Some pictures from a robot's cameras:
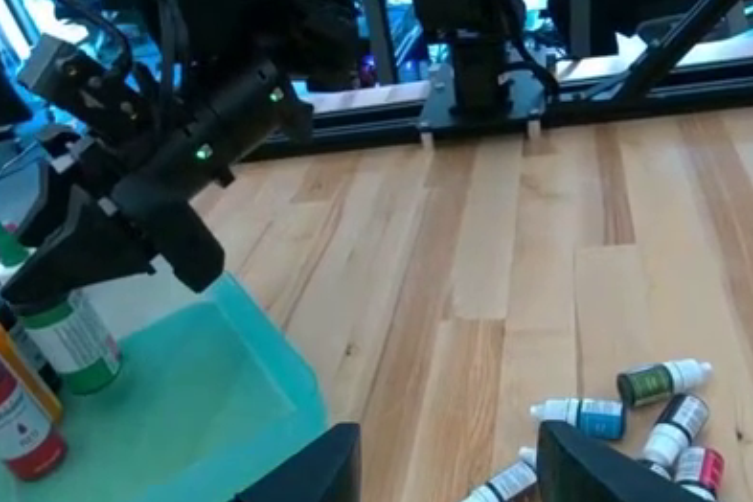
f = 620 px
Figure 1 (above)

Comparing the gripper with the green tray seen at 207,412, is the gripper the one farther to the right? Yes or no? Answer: yes
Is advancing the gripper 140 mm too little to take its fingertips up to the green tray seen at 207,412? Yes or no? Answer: yes
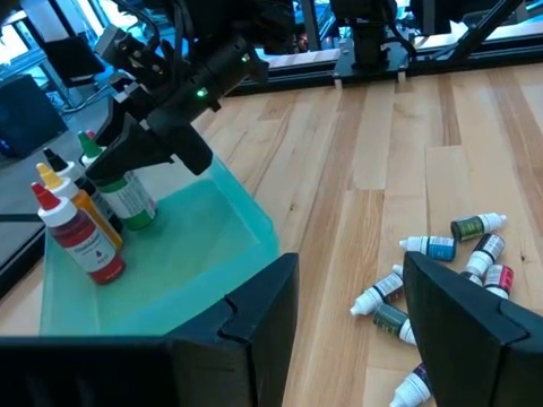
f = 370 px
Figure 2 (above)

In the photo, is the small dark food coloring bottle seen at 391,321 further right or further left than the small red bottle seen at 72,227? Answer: right
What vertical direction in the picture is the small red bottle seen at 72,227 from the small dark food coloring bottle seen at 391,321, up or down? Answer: up
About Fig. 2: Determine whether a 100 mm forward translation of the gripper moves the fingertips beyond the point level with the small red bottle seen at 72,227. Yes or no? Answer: no
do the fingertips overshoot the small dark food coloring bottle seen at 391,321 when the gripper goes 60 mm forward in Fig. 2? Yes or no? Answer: no
